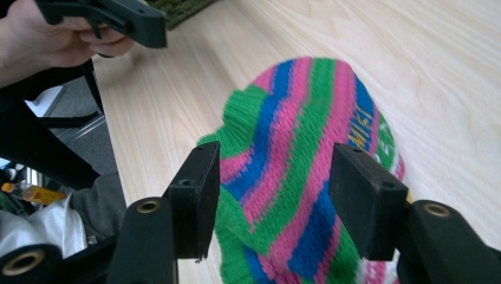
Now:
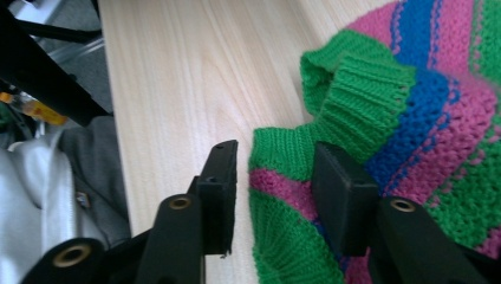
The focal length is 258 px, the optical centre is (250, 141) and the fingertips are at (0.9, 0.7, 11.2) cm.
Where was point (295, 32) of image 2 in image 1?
[227, 91]
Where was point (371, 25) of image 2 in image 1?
[262, 81]
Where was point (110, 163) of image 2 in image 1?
[112, 210]
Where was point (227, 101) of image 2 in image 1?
[189, 139]
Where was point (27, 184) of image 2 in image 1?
[47, 236]
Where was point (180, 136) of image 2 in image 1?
[161, 167]
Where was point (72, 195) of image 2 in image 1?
[84, 239]
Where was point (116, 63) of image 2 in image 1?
[114, 128]
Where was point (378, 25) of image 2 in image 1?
[265, 80]
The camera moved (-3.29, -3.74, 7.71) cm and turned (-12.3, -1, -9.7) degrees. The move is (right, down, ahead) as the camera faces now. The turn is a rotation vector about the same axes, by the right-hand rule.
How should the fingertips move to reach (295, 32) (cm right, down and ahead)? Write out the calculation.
In image 1: (227, 91)
Lens distortion: small
With the camera's turn undone = (227, 91) rotated by (12.3, 1, 9.7) degrees = (244, 27)
Disparity in x = 244 − 295 = -51 px
Pixels from centre = 244 − 250 = -6 px
Depth = (focal length × move right − pixels from centre × move ahead) ÷ disparity = (258 × (-3.29) − (-6) × 7.71) ÷ (-51) = (-848.82 − (-46.26)) ÷ (-51) = -802.56 ÷ (-51) = 15.7 cm
Right of the camera = (x − centre x) × depth ÷ focal length = (295 − 250) × 15.7 ÷ 258 = 2.7 cm
Down from the camera = (y − centre y) × depth ÷ focal length = (32 − 141) × 15.7 ÷ 258 = -6.6 cm
Offset = (right, down, depth) − fingertips = (2.7, -6.6, 15.7) − (0.9, 0.7, 11.2) = (1.8, -7.3, 4.5) cm
Between the fingers? no
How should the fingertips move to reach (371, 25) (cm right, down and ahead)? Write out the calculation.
In image 1: (262, 81)
Lens distortion: small
With the camera's turn undone = (262, 81) rotated by (12.3, 1, 9.7) degrees = (283, 22)
Disparity in x = 283 − 371 = -88 px
Pixels from centre = 283 − 250 = 33 px
Depth = (focal length × move right − pixels from centre × move ahead) ÷ disparity = (258 × (-3.29) − 33 × 7.71) ÷ (-88) = (-848.82 − 254.43) ÷ (-88) = -1103.25 ÷ (-88) = 12.5 cm
Right of the camera = (x − centre x) × depth ÷ focal length = (371 − 250) × 12.5 ÷ 258 = 5.9 cm
Down from the camera = (y − centre y) × depth ÷ focal length = (25 − 141) × 12.5 ÷ 258 = -5.6 cm
Offset = (right, down, depth) − fingertips = (5.9, -5.6, 12.5) − (0.9, 0.7, 11.2) = (5.0, -6.3, 1.3) cm
Between the fingers? no
